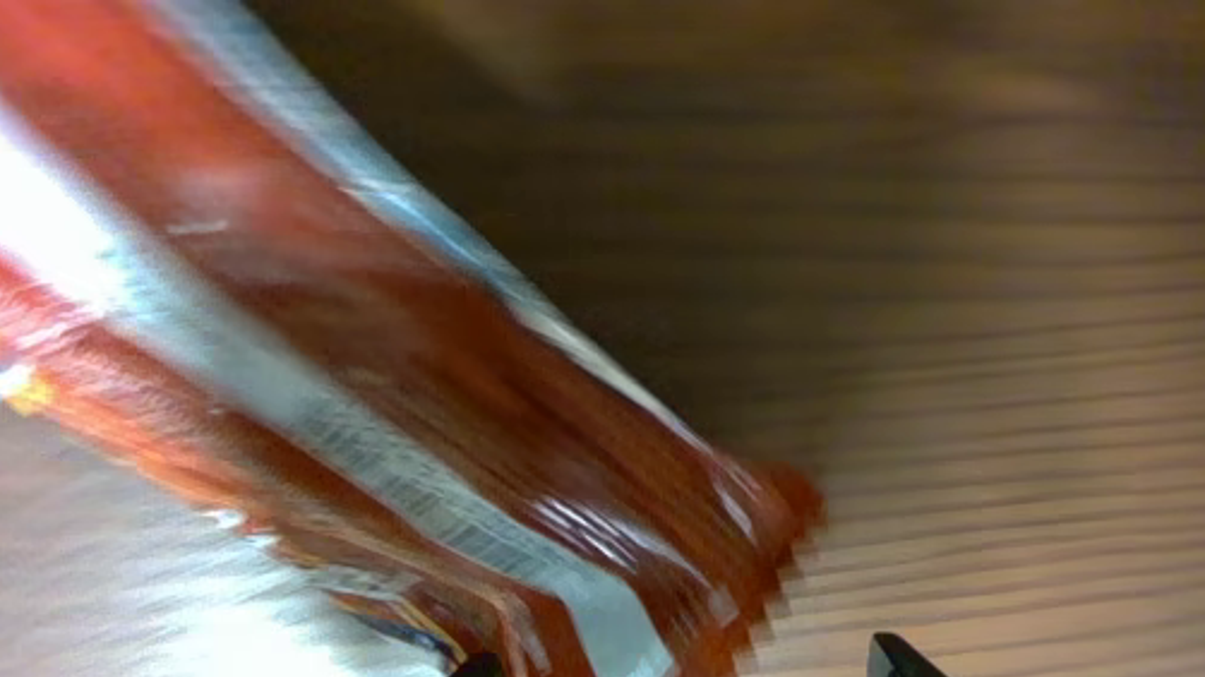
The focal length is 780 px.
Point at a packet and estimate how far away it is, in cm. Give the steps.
Pixel: (198, 284)
Endpoints: (207, 507), (434, 200)
Size in the image = sqrt((434 - 207)**2 + (507 - 200)**2) = 382 px
Physical size ~ 4.5 cm
Depth = focal length * physical size / size in the image = 780 * 4.5 / 382 = 9.2 cm
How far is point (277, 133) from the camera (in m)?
0.083
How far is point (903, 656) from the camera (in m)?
0.086
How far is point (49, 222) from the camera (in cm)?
7.9
